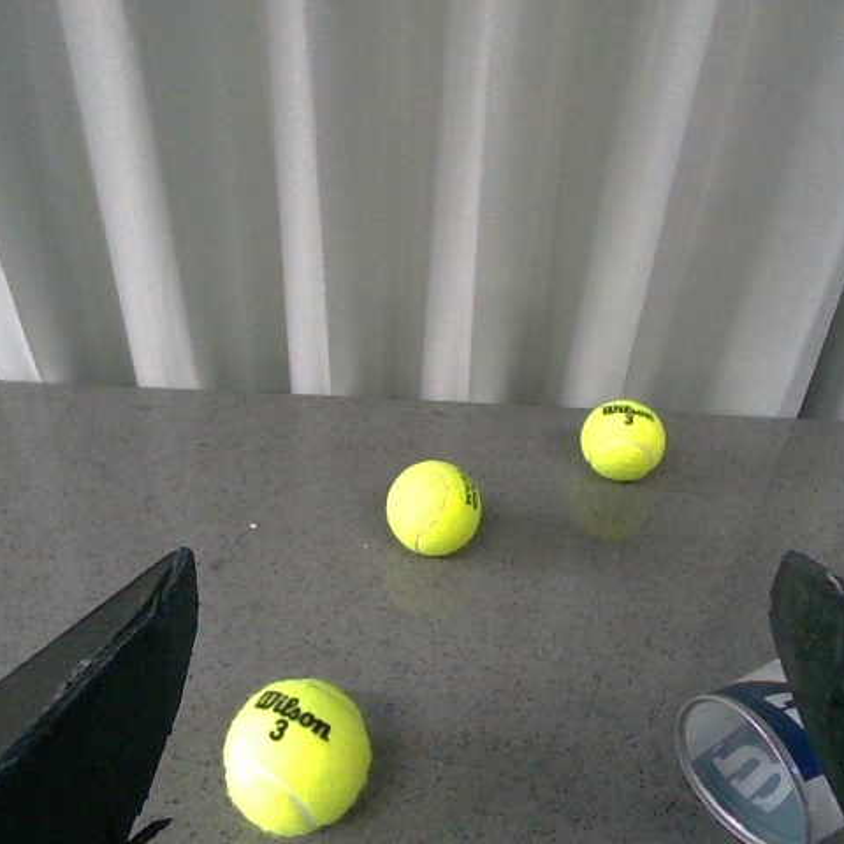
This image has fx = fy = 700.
**Question:** tool tip to the fuzzy yellow ball at pixel (296, 746), in tool frame
Measure in millimeters. Use signs: + is right and up and forward.
**Answer:** -60, -201, 118

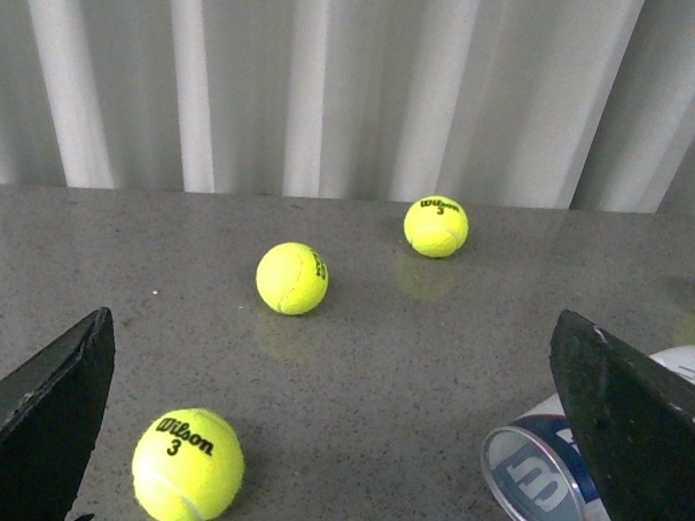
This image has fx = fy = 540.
**Question:** tool tip to the fuzzy yellow ball at pixel (189, 458), in tool frame
Measure in millimeters. Count right and up and forward as positive.
**Answer:** -60, -202, 118

